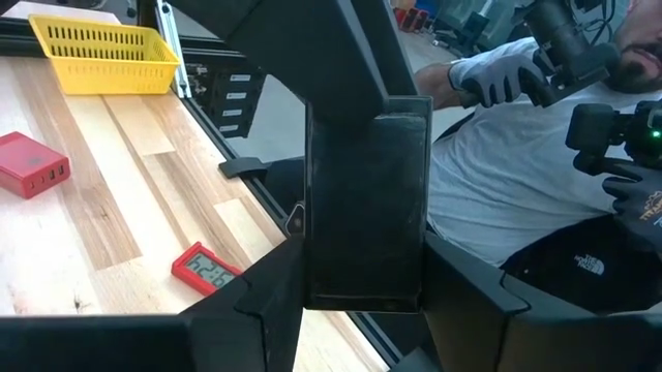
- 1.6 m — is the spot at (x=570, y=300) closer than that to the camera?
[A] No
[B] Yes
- B
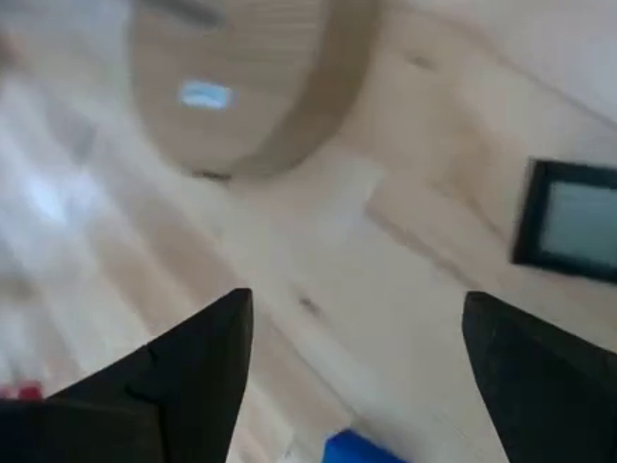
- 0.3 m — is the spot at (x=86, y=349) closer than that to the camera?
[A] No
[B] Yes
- A
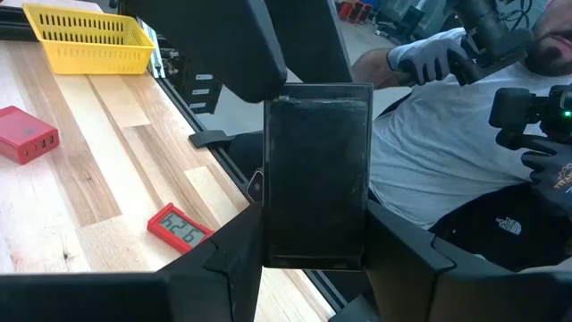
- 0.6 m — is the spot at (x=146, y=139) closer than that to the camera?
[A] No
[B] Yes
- B
